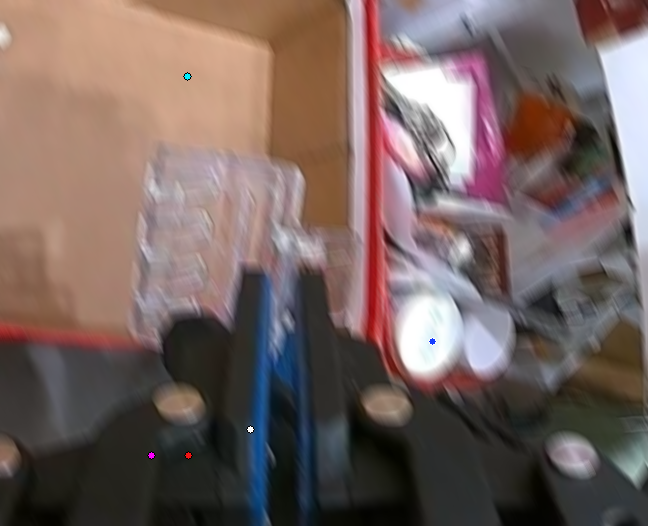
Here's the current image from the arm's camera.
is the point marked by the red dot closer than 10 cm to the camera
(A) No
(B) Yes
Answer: B
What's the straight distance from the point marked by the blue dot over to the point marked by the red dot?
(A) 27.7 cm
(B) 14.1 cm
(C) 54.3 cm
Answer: A
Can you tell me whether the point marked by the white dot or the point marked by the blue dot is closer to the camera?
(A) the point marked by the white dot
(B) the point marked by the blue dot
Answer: A
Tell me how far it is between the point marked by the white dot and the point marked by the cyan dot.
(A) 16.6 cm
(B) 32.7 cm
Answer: B
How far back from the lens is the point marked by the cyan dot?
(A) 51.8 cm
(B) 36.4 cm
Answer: B
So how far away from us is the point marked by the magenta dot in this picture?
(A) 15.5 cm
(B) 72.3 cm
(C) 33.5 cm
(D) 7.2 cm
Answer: D
